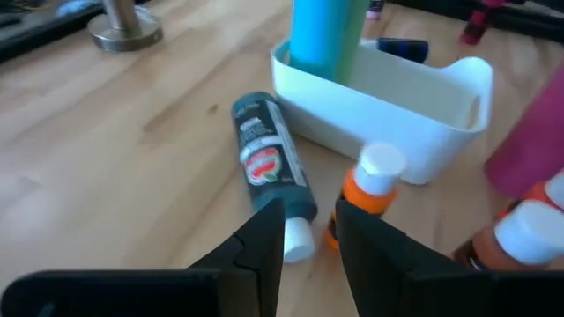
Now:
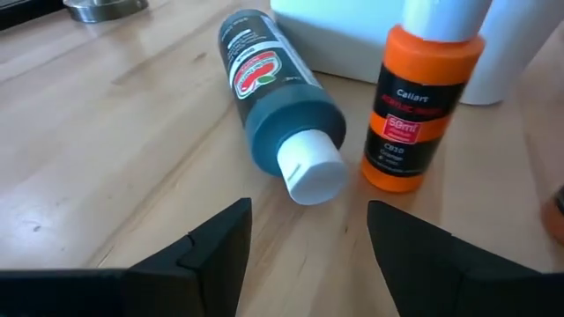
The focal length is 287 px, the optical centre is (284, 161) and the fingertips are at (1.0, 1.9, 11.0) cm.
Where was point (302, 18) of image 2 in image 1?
[299, 106]
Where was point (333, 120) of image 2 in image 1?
[310, 210]
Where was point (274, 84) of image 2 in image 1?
[275, 184]
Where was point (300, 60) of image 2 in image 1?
[293, 154]
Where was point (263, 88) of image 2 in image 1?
[268, 184]
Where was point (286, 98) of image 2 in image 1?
[283, 197]
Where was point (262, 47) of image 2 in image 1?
[267, 142]
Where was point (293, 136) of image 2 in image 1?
[287, 220]
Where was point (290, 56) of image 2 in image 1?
[286, 155]
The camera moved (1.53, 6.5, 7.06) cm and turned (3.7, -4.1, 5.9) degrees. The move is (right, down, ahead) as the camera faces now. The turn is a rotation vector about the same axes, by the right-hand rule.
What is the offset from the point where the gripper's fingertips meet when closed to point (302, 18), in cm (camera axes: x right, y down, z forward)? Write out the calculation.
In image 1: (299, 106)
Lens distortion: small
With the camera's turn undone = (299, 106) rotated by (-3.7, 4.1, -5.9) degrees = (315, 122)
Parallax in y = 122 - 18 = 104 px
Pixels from centre = 122 - 161 = -39 px
Depth = (focal length * move down - pixels from centre * move ahead) / parallax = (287 * 6.5 - (-39) * 7.06) / 104 = (1865.5 - (-275.34)) / 104 = 2140.84 / 104 = 20.6 cm
Right of the camera = (x - centre x) * depth / focal length = (302 - 284) * 20.6 / 287 = 1.3 cm
Down from the camera = (y - centre y) * depth / focal length = (18 - 161) * 20.6 / 287 = -10.3 cm
Offset = (right, down, depth) - fingertips = (1.3, -10.3, 20.6) - (1.0, 1.9, 11.0) = (0.3, -12.2, 9.6) cm
Would the fingertips close on that exact spot? no
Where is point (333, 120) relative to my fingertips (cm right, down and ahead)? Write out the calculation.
In image 1: (310, 210)
Lens distortion: small
With the camera's turn undone = (310, 210) rotated by (-3.7, 4.1, -5.9) degrees = (337, 226)
Parallax in y = 226 - 120 = 106 px
Pixels from centre = 226 - 161 = 65 px
Depth = (focal length * move down - pixels from centre * move ahead) / parallax = (287 * 6.5 - 65 * 7.06) / 106 = (1865.5 - 458.9) / 106 = 1406.6 / 106 = 13.3 cm
Right of the camera = (x - centre x) * depth / focal length = (333 - 284) * 13.3 / 287 = 2.3 cm
Down from the camera = (y - centre y) * depth / focal length = (120 - 161) * 13.3 / 287 = -1.9 cm
Offset = (right, down, depth) - fingertips = (2.3, -1.9, 13.3) - (1.0, 1.9, 11.0) = (1.3, -3.8, 2.3) cm
Would the fingertips close on that exact spot? no
